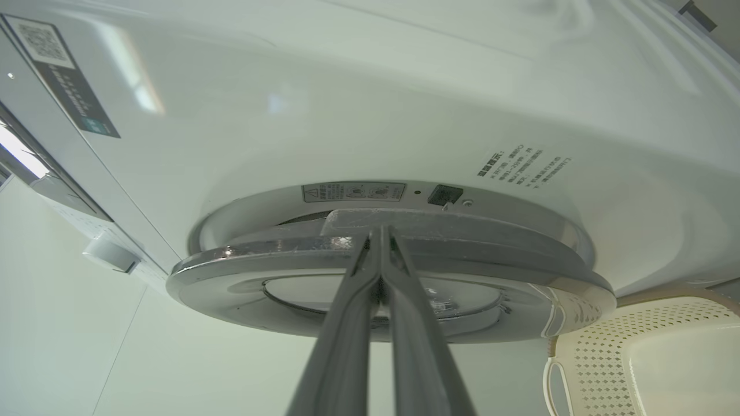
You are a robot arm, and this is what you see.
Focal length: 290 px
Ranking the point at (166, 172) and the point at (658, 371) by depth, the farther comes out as the point at (658, 371).
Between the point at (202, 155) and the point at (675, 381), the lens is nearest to the point at (202, 155).
